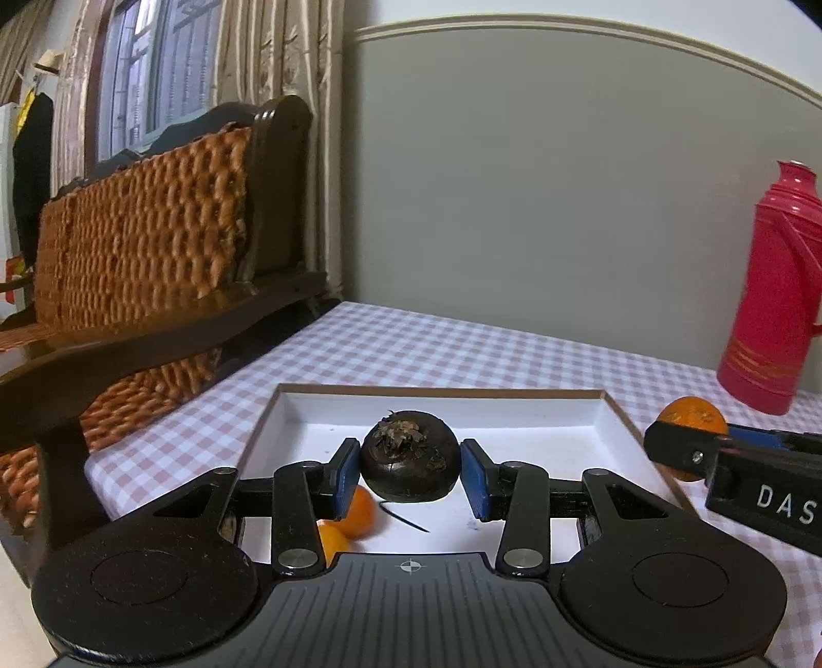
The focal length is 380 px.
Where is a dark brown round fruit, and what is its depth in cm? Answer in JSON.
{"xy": [409, 455], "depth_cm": 13.4}
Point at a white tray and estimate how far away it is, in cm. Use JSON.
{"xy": [572, 432], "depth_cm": 36.6}
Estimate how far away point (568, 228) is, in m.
0.56
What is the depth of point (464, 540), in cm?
25.0
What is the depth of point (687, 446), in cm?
12.5
